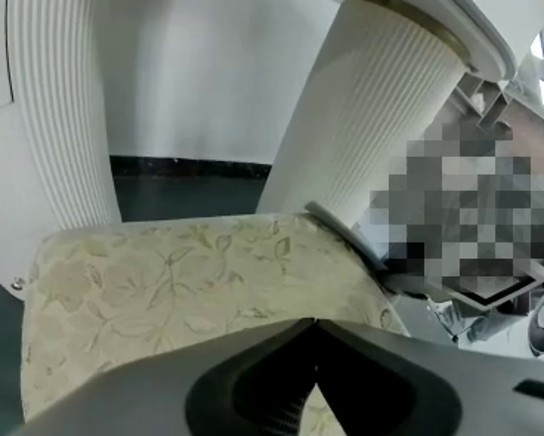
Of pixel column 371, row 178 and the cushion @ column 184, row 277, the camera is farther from pixel column 371, row 178.
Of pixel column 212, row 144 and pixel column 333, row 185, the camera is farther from pixel column 212, row 144.
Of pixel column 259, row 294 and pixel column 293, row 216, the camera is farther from pixel column 293, row 216.
